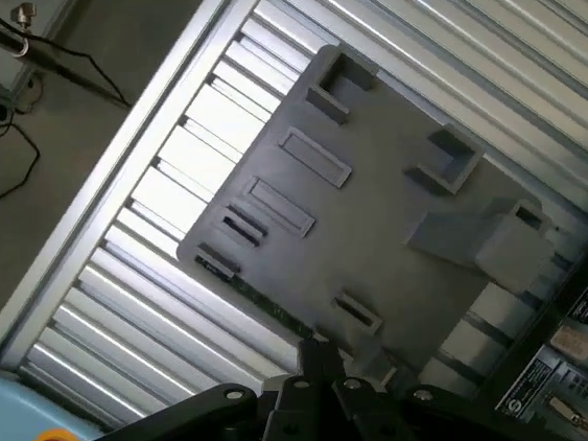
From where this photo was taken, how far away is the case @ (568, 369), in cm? 30.8 cm.
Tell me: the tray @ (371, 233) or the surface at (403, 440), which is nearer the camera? The surface at (403, 440).
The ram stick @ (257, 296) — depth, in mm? 315 mm.
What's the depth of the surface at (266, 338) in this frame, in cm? 33.5 cm.
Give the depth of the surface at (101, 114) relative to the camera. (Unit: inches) 46.8 in.
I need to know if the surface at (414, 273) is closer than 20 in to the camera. Yes.
